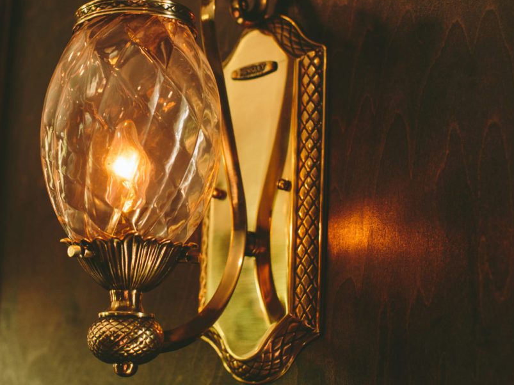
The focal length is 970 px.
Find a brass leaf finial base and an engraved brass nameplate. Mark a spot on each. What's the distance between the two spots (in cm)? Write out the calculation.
Brass leaf finial base: pixel (126, 291), depth: about 62.9 cm
Engraved brass nameplate: pixel (254, 70), depth: about 77.6 cm
Offset across the image: about 18.3 cm
Depth offset = 77.6 - 62.9 = 14.7 cm
Total distance = sqrt(offset across the image^2 + depth offset^2) = sqrt(18.3^2 + 14.7^2) = 23.5 cm
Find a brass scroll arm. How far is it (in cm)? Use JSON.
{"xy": [230, 142], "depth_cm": 71.8}
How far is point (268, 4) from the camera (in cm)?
80.0
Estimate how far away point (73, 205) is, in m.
0.63
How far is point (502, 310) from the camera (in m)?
0.62
